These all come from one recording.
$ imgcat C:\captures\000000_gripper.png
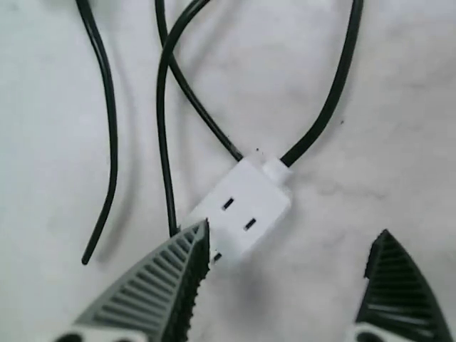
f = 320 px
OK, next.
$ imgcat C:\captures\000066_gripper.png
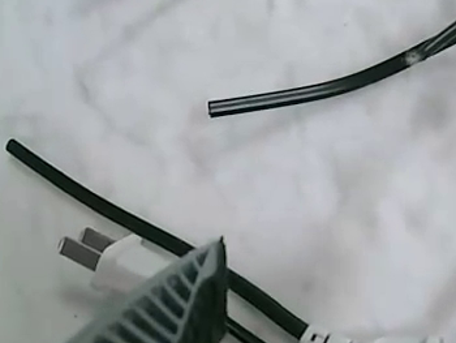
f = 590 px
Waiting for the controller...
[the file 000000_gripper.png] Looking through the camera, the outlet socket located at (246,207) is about 13 centimetres away.
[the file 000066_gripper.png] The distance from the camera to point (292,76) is 20 centimetres.
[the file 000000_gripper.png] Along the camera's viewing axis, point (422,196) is 13 centimetres out.
